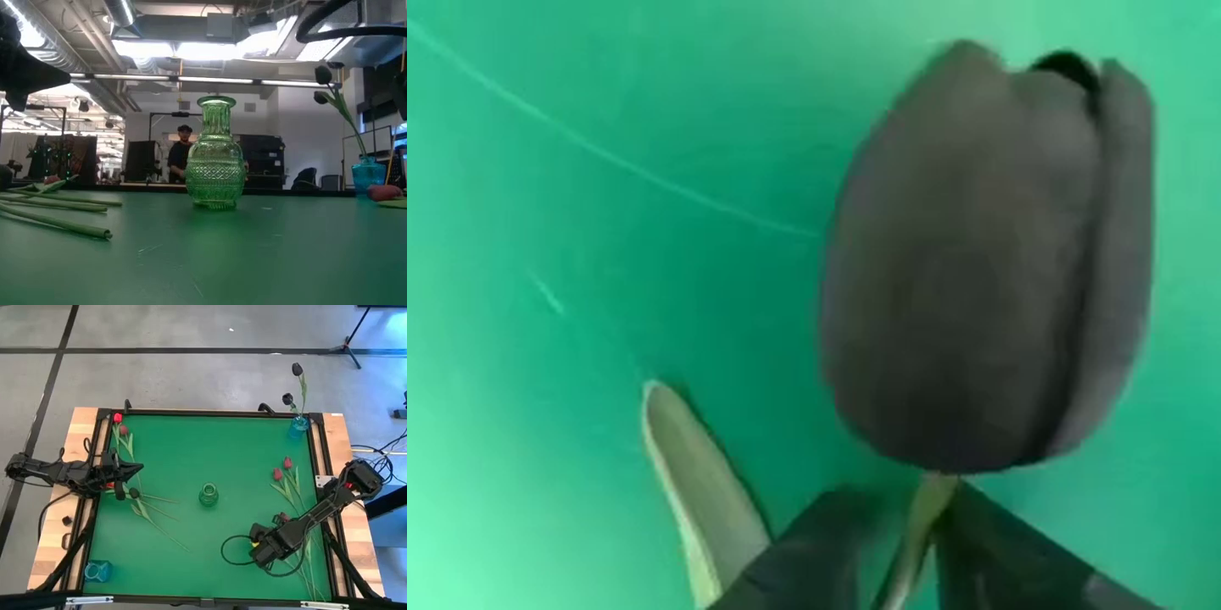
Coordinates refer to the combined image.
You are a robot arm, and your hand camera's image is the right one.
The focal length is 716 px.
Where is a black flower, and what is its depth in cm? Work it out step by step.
Position in the image: (990, 260)
Edge pixels: (959, 472), (1018, 71)
Apparent size = sqrt((1018 - 959)**2 + (472 - 71)**2) = 405 px
Actual size ~ 4.4 cm
Distance = focal length * actual size / apparent size = 716 * 4.4 / 405 = 7.8 cm
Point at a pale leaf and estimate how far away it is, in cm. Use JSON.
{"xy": [699, 483], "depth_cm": 9.3}
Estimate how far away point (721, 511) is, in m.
0.092
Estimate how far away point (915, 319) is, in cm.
7.6
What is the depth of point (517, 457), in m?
0.098
